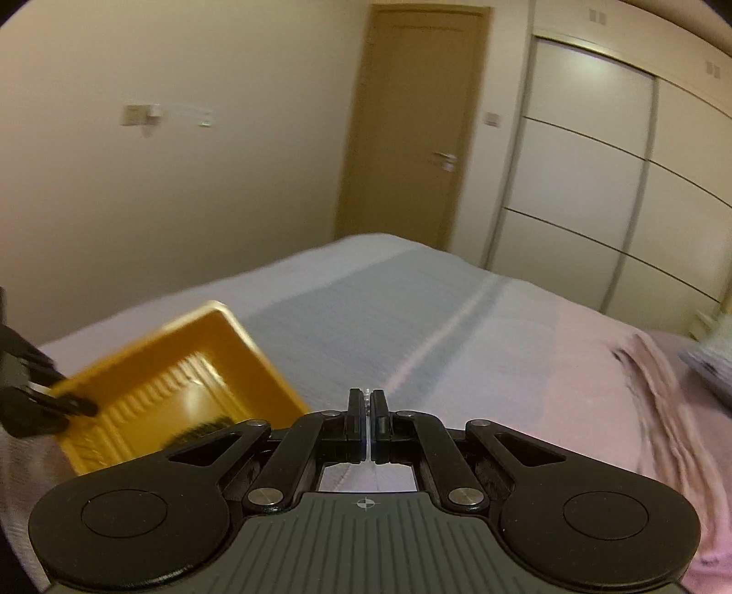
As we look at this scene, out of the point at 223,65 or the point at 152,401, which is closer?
the point at 152,401

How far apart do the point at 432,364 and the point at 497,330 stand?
278 millimetres

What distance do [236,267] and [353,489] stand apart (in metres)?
1.793

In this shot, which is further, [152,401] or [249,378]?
[249,378]

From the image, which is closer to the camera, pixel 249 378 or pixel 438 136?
pixel 249 378

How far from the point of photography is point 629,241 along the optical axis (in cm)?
165.3

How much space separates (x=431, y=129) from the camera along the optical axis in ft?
6.632

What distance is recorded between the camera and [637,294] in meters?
1.703

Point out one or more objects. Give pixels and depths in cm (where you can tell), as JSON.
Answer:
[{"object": "tray", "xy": [228, 354], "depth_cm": 42.8}, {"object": "thin pearl necklace", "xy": [367, 391]}]

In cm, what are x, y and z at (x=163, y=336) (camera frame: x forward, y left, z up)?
(35.6, 23.5, -2.6)

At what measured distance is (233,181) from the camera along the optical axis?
63.96 inches

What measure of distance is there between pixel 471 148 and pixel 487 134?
0.146 metres

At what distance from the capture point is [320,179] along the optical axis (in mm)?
2252

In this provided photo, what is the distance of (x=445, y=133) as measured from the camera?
6.531 ft

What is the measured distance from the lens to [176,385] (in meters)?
0.379

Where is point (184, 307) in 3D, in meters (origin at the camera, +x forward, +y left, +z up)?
(0.607, 0.349, 0.014)

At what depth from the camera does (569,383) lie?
0.651m

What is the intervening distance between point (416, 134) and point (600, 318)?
5.565 ft
